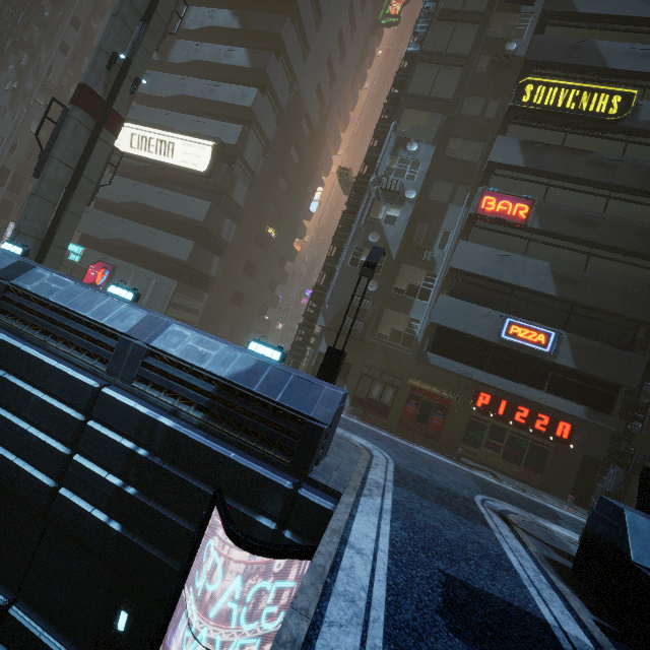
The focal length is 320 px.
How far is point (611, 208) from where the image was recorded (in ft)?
51.4

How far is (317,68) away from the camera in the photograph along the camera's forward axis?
29.6m

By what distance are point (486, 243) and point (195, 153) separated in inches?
797

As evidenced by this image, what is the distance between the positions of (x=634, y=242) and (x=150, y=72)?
34330 millimetres

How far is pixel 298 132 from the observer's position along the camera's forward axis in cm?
3025

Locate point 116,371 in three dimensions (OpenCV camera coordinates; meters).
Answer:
(-5.92, 1.31, 9.22)

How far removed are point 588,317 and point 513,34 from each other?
63.1 ft

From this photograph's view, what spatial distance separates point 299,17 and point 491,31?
14269 mm

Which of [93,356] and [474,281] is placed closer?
[93,356]

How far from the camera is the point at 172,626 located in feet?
24.9

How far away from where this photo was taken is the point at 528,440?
1764cm

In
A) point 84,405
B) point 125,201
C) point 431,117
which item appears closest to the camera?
point 84,405

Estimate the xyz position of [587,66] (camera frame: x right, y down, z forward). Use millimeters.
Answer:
(13405, -13197, 16594)

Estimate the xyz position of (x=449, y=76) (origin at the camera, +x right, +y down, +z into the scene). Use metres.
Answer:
(7.61, -15.20, 19.89)

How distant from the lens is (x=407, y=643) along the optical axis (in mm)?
3904

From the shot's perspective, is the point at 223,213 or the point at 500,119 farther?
the point at 223,213

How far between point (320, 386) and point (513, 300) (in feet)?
40.7

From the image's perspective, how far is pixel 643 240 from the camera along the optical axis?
14.9m

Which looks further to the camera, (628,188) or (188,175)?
(188,175)

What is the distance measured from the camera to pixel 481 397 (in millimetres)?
17859

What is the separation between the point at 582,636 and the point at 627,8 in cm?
2649

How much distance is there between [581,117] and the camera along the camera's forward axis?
16.1 m

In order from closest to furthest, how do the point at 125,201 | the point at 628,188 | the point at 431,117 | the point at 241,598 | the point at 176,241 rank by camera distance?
the point at 241,598 → the point at 628,188 → the point at 431,117 → the point at 176,241 → the point at 125,201
